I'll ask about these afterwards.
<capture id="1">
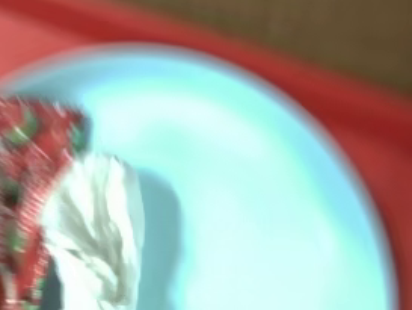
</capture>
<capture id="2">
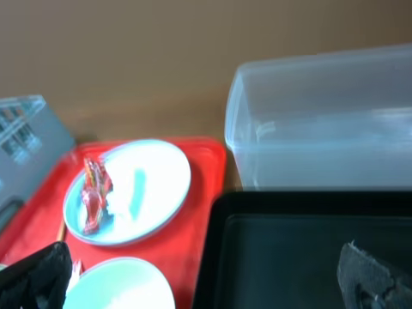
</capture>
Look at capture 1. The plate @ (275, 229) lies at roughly 201 millimeters from the camera.
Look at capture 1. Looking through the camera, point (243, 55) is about 219 millimeters away.
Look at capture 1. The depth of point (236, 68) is 213 millimeters.
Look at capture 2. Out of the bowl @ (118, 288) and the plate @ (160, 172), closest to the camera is the bowl.
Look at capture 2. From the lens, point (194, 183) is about 397 millimeters away.
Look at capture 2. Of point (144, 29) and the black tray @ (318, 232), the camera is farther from point (144, 29).
